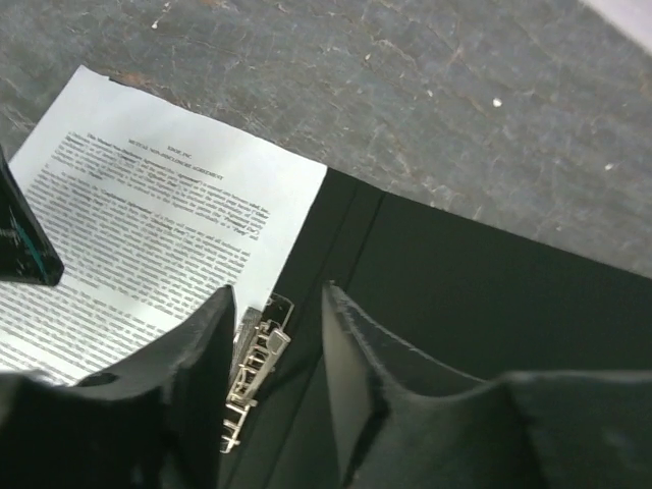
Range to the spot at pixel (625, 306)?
11.7 in
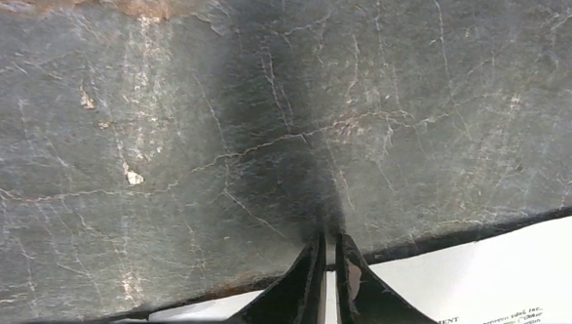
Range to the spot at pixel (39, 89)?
4.6 in
